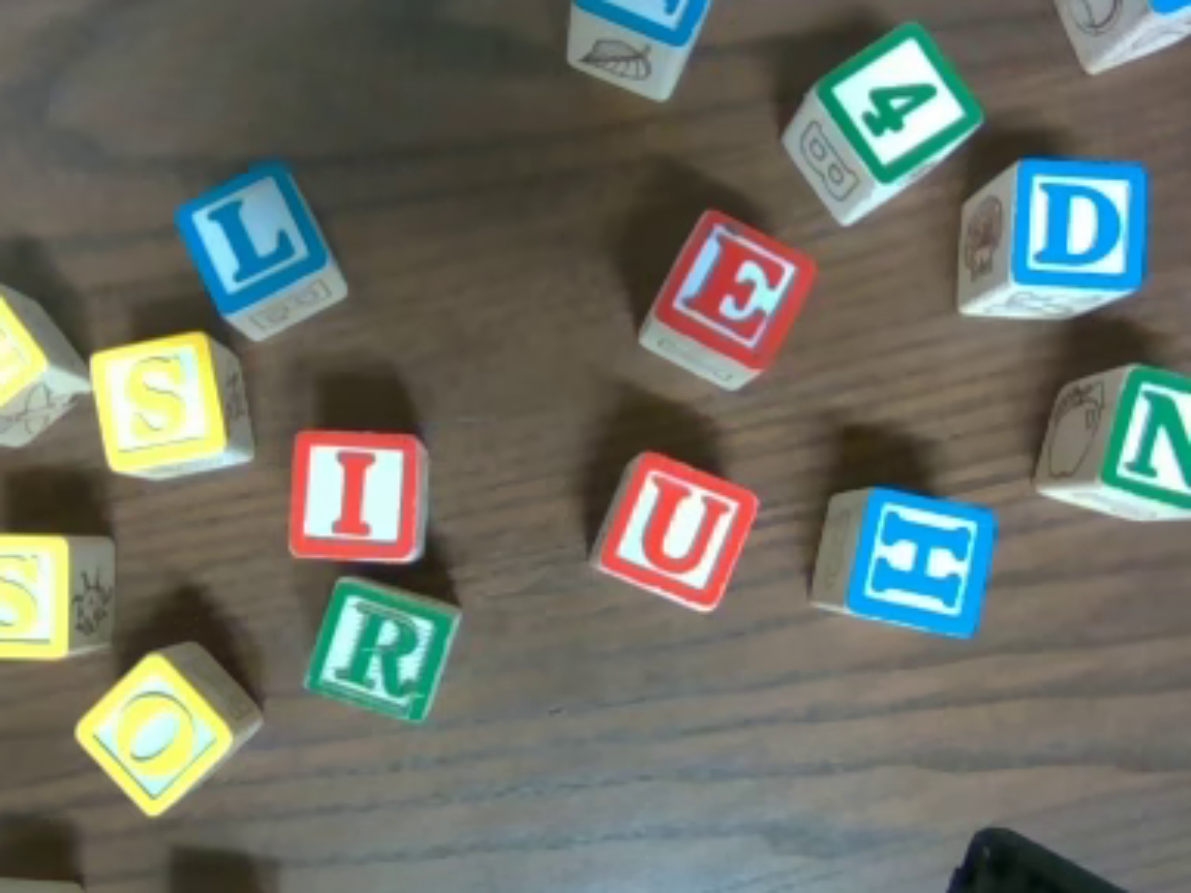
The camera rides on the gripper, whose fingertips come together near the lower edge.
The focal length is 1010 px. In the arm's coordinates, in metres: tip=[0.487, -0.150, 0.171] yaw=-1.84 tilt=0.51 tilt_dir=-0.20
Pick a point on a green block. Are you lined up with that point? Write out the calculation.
Green block: at (389, 627)
Spot straight below the gripper: (477, 695)
Error right in the image ≈ -0.021 m
Error up in the image ≈ 0.018 m
Image right, in the arm's axes = (cos(yaw), sin(yaw)) = (cos(-1.84), sin(-1.84)) = (-0.266, -0.964)
Image up, in the arm's axes = (-sin(yaw), cos(yaw)) = (0.964, -0.266)
Move = error right · image right + error up · image up = -0.021 · (-0.266, -0.964) + 0.018 · (0.964, -0.266) = (0.023, 0.015) m
New position = tip + move = (0.487, -0.150) + (0.023, 0.015) = (0.510, -0.135) m
Length of the move = √(0.023² + 0.015²) = 0.027 m
Lined up (within 0.02 m)? 0.027 ≥ 0.02, so no
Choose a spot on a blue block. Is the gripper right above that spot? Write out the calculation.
Blue block: at (925, 544)
Spot straight below the gripper: (477, 695)
Error right in the image ≈ 0.105 m
Error up in the image ≈ 0.039 m
Image right, in the arm's axes = (cos(yaw), sin(yaw)) = (cos(-1.84), sin(-1.84)) = (-0.266, -0.964)
Image up, in the arm's axes = (-sin(yaw), cos(yaw)) = (0.964, -0.266)
Move = error right · image right + error up · image up = 0.105 · (-0.266, -0.964) + 0.039 · (0.964, -0.266) = (0.010, -0.112) m
New position = tip + move = (0.487, -0.150) + (0.010, -0.112) = (0.497, -0.262) m
Length of the move = √(0.010² + (-0.112)²) = 0.112 m
Lined up (within 0.02 m)? 0.112 ≥ 0.02, so no
